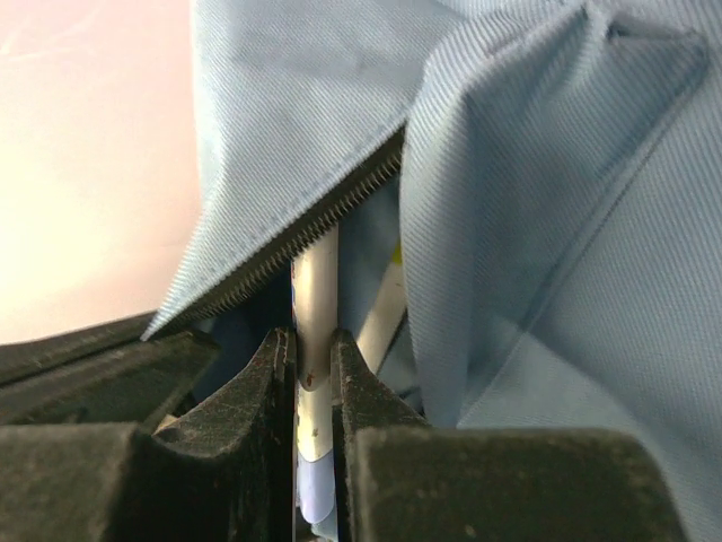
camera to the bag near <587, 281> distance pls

0.118 meters

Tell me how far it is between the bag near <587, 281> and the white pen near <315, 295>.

0.068 meters

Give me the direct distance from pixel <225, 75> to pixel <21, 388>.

0.088 meters

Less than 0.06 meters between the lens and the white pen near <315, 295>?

nope

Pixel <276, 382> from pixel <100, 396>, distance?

0.050 meters

